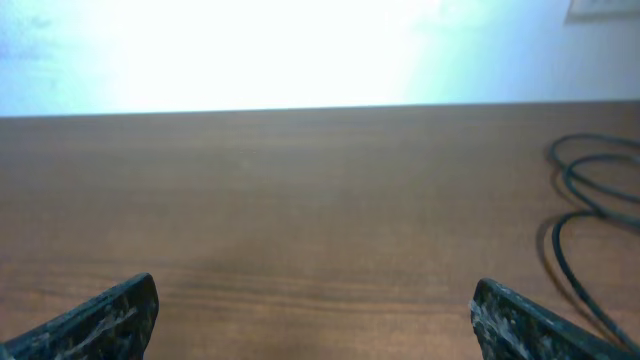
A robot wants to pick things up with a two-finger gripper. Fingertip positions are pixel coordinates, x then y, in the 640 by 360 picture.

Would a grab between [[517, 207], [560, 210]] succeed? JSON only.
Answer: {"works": false, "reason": "misses"}

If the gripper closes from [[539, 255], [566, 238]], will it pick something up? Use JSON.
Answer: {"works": false, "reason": "slips"}

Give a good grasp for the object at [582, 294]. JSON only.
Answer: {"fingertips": [[538, 260], [573, 265]]}

